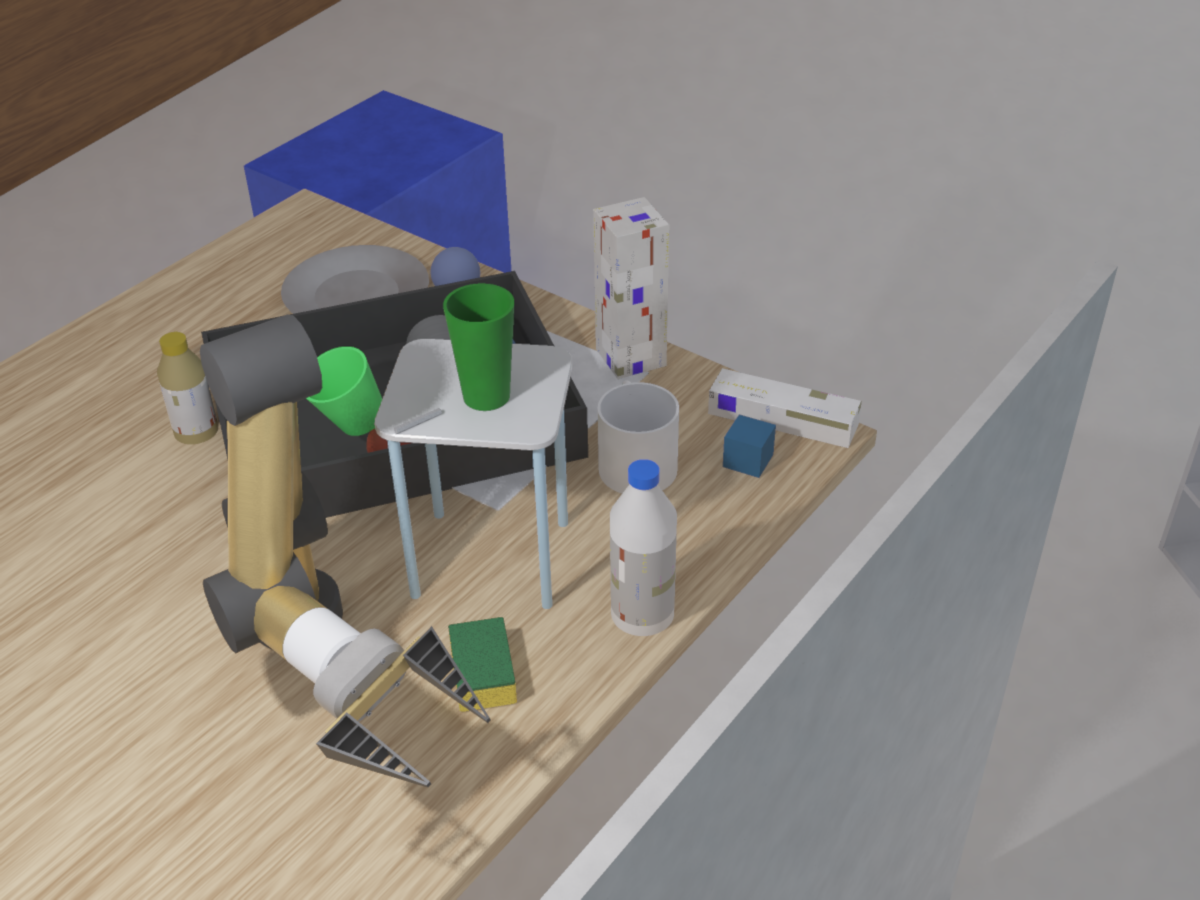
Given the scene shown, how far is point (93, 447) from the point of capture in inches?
66.39

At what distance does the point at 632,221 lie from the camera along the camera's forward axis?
1659 mm

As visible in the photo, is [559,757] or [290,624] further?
[559,757]

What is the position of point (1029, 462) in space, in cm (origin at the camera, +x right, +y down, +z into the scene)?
(42.9, 1.2, 141.3)

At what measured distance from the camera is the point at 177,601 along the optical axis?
4.897ft

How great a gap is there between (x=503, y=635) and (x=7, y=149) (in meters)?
2.91

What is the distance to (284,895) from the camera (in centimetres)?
122.5

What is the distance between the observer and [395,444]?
1352 mm

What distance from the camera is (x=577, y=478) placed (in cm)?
163.2

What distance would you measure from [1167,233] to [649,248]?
2.33 meters

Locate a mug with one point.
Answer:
[630, 446]

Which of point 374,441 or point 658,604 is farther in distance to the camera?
point 374,441

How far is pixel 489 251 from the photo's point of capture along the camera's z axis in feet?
10.36

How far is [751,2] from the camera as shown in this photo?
15.184 ft

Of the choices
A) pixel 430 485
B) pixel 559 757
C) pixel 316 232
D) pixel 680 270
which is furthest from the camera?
pixel 680 270

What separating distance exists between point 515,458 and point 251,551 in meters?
0.46

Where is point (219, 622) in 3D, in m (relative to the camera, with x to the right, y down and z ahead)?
(-0.341, 0.154, 1.267)

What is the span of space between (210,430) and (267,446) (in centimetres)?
53.2
